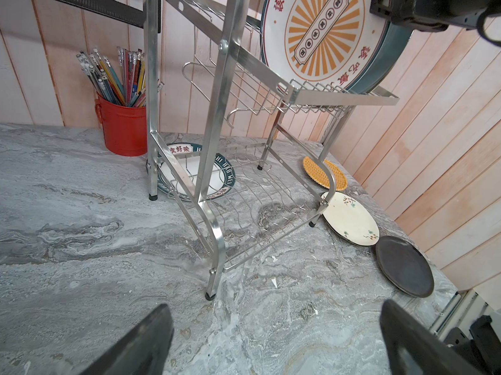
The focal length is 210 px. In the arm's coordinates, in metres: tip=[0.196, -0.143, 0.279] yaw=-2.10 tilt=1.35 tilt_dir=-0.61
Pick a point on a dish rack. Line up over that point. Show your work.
Dish rack: pixel (239, 223)
Going straight down, the gripper lands: below the picture
Error right in the picture ~ 0.015 m
Error up in the picture ~ 0.287 m
Picture right, in the arm's axes = (cos(yaw), sin(yaw)) = (cos(-2.10), sin(-2.10)) = (-0.505, -0.863)
Picture up, in the arm's axes = (-sin(yaw), cos(yaw)) = (0.863, -0.505)
Move = error right * picture right + error up * picture up = 0.015 * (-0.505, -0.863) + 0.287 * (0.863, -0.505) = (0.240, -0.158) m
Target = tip + move = (0.196, -0.143) + (0.240, -0.158) = (0.436, -0.301) m
Length of the move = sqrt(0.240**2 + (-0.158)**2) = 0.287 m
Lined up before the move (within 0.02 m)? 0.287 >= 0.02, so no
